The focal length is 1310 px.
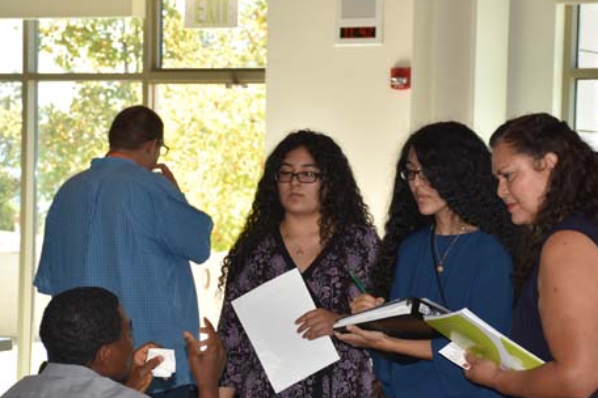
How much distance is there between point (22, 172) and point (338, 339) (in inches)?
235

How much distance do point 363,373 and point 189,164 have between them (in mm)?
5191

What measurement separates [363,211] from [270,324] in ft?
1.60

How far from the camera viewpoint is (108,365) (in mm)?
2931

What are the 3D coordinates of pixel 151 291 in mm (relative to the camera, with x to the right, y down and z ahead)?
(-493, 310, 4398)

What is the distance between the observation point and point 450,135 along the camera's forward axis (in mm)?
3396

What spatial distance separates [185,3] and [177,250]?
462cm

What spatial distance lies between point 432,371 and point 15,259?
6522 mm

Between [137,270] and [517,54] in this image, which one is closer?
[137,270]

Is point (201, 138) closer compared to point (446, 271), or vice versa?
point (446, 271)

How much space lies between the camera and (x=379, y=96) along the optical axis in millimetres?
7924

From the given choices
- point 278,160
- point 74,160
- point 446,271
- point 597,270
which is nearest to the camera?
point 597,270

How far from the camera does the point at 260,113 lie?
340 inches

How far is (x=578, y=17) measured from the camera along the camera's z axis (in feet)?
25.4

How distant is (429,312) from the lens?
313 cm

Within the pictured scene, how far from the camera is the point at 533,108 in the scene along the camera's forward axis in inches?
306

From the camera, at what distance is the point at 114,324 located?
294cm

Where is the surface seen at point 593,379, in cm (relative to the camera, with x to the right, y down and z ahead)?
(62, 38, 272)

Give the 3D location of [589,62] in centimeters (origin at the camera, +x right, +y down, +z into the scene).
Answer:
(173, -82, 775)

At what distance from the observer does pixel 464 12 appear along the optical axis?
7337 mm

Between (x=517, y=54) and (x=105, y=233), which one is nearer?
(x=105, y=233)

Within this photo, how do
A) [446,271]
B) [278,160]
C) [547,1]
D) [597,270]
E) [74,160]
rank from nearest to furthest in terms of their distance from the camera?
[597,270] → [446,271] → [278,160] → [547,1] → [74,160]

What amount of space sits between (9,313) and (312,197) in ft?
19.4
